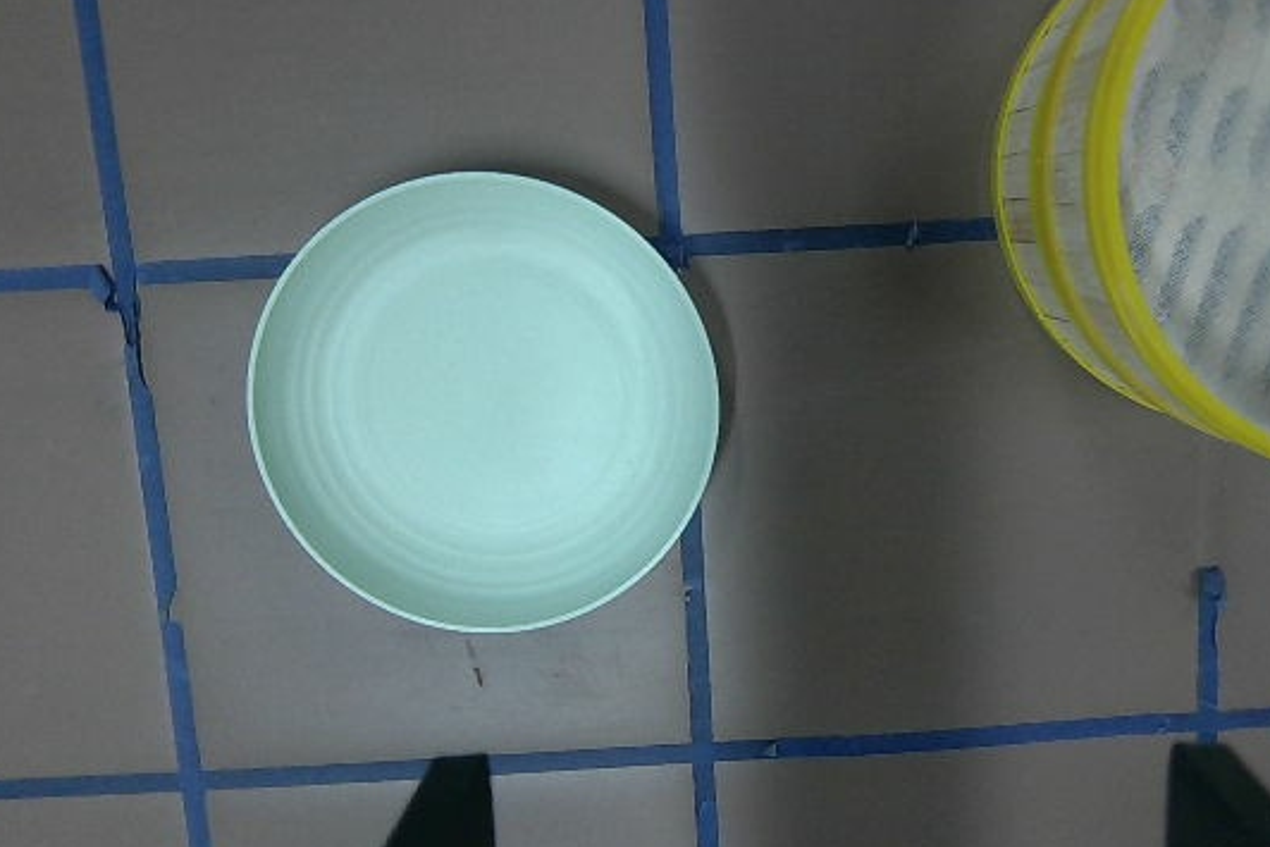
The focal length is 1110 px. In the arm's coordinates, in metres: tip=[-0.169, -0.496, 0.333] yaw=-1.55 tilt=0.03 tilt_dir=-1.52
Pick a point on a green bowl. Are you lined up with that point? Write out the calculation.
Green bowl: at (483, 394)
Going straight down, the gripper lands at: (746, 427)
Error right in the image ≈ -0.118 m
Error up in the image ≈ 0.019 m
Image right, in the arm's axes = (cos(yaw), sin(yaw)) = (cos(-1.55), sin(-1.55)) = (0.021, -1.000)
Image up, in the arm's axes = (-sin(yaw), cos(yaw)) = (1.000, 0.021)
Move = error right × image right + error up × image up = -0.118 × (0.021, -1.000) + 0.019 × (1.000, 0.021) = (0.017, 0.118) m
New position = tip + move = (-0.169, -0.496) + (0.017, 0.118) = (-0.152, -0.378) m
Distance to move = √(0.017² + 0.118²) = 0.119 m
Lined up (within 0.02 m)? 0.119 ≥ 0.02, so no
